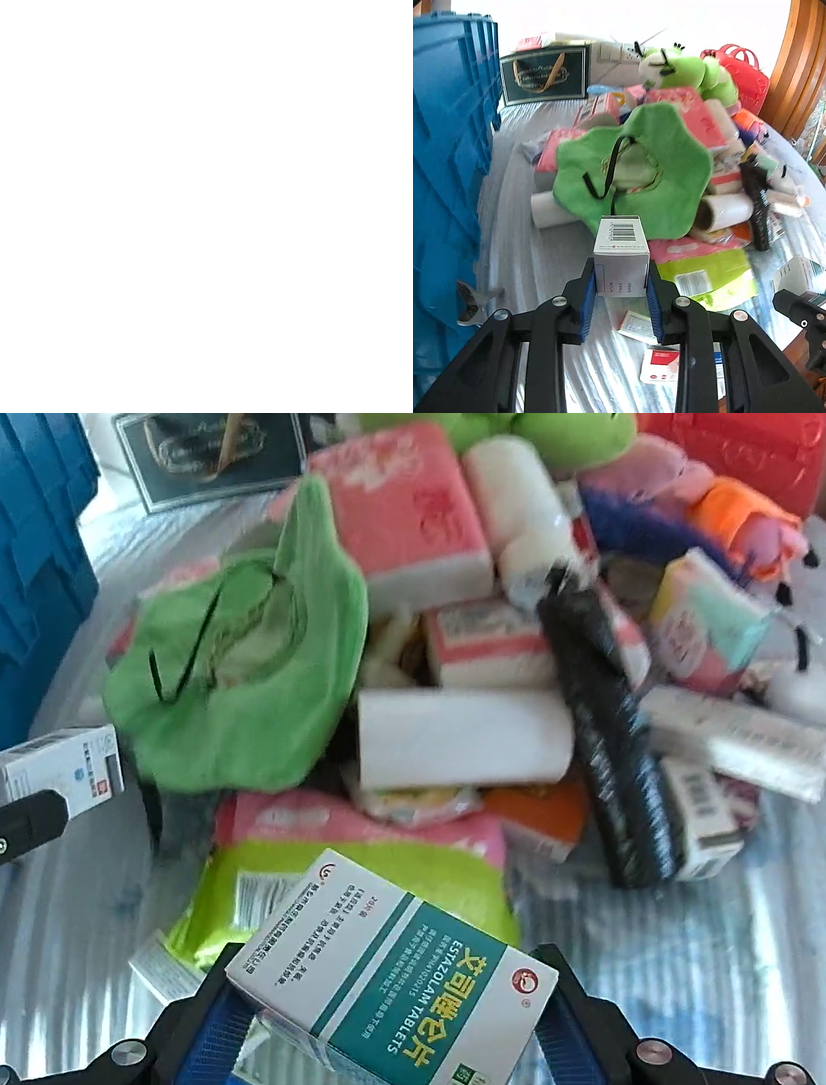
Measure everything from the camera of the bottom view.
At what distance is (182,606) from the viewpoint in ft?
1.04

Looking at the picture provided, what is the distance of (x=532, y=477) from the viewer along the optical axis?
0.837 ft

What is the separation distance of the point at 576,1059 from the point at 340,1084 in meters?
0.16

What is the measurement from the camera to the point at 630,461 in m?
0.34

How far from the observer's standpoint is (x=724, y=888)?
233 mm

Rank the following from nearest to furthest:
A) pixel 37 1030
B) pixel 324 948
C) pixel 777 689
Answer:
pixel 324 948, pixel 37 1030, pixel 777 689

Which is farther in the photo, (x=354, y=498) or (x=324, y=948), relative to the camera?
(x=354, y=498)

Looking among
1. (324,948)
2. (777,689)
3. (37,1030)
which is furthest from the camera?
(777,689)

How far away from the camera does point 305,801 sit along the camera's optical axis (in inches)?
9.39

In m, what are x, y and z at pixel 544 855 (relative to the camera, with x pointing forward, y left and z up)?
(0.248, -0.068, -0.054)

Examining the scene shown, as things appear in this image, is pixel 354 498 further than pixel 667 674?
No

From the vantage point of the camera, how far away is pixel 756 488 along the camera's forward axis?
0.48 m

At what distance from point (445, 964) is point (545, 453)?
33.7cm

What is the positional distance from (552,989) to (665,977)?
0.16 m

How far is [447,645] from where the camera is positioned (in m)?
0.26

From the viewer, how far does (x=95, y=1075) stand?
0.06 m

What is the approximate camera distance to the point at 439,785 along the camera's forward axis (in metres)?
0.23

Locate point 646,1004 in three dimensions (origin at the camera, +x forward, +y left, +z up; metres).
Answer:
(0.201, -0.116, -0.120)

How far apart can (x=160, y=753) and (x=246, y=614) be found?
0.12 metres

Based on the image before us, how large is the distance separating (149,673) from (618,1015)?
1.000ft

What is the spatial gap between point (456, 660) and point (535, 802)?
0.274ft

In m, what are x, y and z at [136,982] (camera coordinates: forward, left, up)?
(0.217, 0.149, -0.121)

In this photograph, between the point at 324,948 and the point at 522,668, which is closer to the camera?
the point at 324,948
